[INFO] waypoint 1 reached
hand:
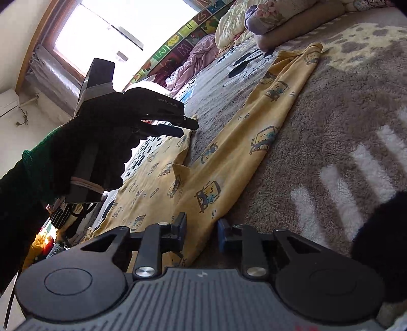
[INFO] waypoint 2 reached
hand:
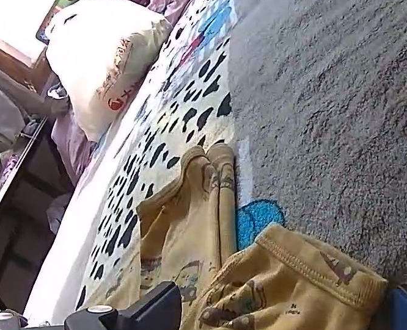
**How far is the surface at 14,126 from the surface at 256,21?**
About 173.6 cm.

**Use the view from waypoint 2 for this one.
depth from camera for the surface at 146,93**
About 94.6 cm.

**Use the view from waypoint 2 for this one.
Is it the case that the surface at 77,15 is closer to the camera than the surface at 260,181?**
No.

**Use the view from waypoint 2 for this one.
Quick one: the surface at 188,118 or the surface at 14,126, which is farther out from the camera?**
The surface at 14,126.

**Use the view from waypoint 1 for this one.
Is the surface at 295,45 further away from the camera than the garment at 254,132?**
Yes.

